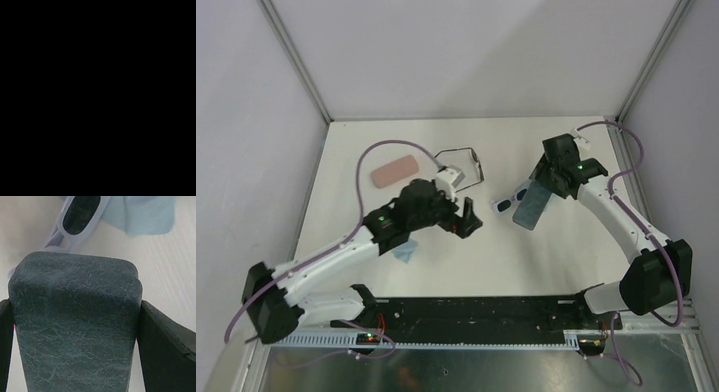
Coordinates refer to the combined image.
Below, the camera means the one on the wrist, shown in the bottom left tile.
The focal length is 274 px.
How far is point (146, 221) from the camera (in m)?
0.280
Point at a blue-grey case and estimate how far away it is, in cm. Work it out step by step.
Location: (74, 344)
Edges: (18, 344), (132, 352)
Size in pixels = √((132 − 18)² + (352 − 344)²) = 114 px
Real size ≈ 6.4 cm
Distance = focal length × real size / size in pixels = 274 × 6.4 / 114 = 15.4 cm
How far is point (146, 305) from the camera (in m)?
0.131
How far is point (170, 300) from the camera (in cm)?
29.3
